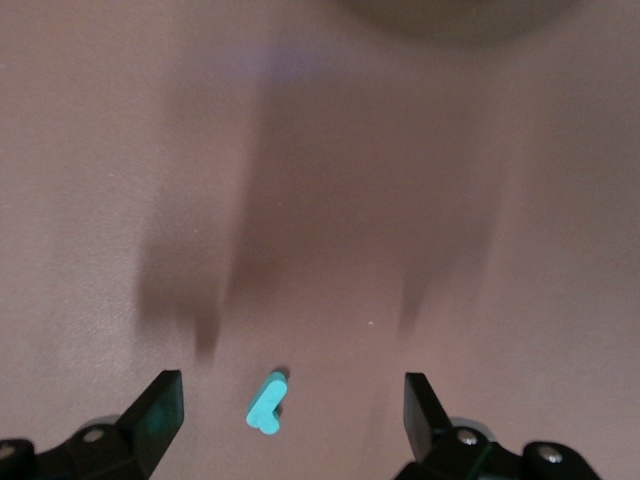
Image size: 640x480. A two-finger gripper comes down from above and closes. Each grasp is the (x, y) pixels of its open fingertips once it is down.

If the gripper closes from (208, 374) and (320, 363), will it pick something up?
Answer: No

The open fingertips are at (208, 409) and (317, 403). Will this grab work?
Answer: Yes

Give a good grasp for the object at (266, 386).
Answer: [[223, 396], [303, 401]]

